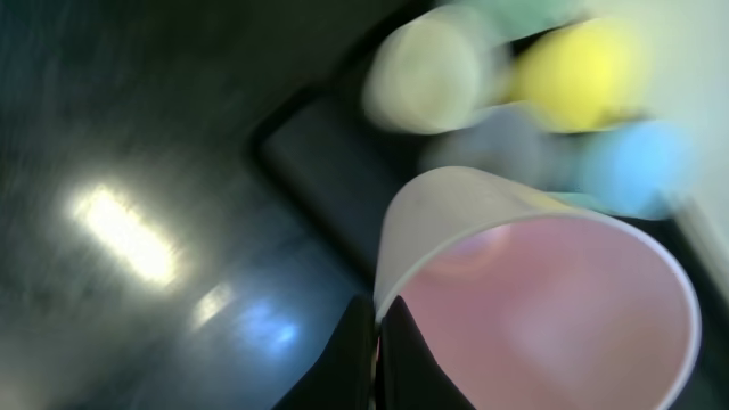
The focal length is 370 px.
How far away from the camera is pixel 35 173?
259 millimetres

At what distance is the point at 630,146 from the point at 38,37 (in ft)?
1.479

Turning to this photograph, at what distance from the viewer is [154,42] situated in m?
0.276

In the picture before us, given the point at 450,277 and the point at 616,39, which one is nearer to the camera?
the point at 450,277

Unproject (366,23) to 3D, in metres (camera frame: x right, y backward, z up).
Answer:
(0.009, -0.315, 0.157)

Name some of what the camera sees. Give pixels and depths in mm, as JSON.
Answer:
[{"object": "pink cup", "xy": [535, 308], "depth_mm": 130}]

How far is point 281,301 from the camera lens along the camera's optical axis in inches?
12.35

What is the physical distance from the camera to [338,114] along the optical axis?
0.314 m

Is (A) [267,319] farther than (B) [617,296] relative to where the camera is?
Yes

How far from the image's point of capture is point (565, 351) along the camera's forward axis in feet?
0.389

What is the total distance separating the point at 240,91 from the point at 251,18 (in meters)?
0.059

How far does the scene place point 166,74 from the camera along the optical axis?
0.915ft

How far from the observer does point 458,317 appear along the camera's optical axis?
139mm

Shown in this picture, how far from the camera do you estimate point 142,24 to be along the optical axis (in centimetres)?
27.4

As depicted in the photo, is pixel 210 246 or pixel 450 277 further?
pixel 210 246

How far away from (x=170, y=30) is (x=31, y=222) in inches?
6.77

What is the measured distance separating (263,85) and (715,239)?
413 millimetres

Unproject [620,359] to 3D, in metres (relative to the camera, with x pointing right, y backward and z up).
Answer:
(0.078, -0.108, -0.045)
